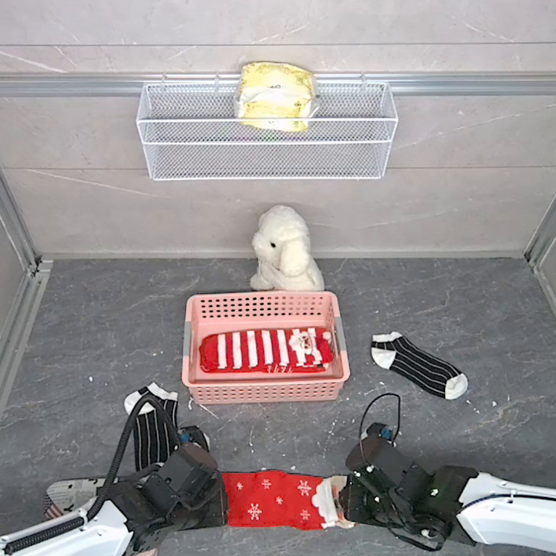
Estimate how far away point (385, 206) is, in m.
1.174
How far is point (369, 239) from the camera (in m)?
1.226
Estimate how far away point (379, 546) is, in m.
0.833
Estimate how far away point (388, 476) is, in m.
0.664
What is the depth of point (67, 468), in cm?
91.4
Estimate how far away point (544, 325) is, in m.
1.116
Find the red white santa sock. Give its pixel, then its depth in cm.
(265, 350), 102.2 cm
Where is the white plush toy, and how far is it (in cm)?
(280, 244), 99.5 cm
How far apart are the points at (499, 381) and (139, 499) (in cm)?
72.5
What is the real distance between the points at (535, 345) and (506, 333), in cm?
5.9
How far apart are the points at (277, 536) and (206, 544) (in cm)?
11.4
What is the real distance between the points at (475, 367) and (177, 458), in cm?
64.9
